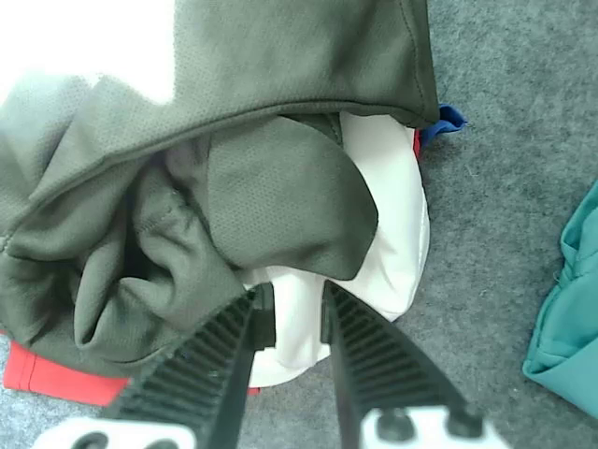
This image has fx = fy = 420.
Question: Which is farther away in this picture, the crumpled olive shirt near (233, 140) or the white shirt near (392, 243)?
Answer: The white shirt.

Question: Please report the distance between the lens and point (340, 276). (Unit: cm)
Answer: About 13.7cm.

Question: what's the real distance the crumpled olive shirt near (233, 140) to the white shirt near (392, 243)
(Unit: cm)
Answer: About 8.6cm.

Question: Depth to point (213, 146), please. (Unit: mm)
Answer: About 140mm.

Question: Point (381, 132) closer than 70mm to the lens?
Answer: Nope.

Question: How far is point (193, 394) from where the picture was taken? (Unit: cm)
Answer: About 8.2cm.

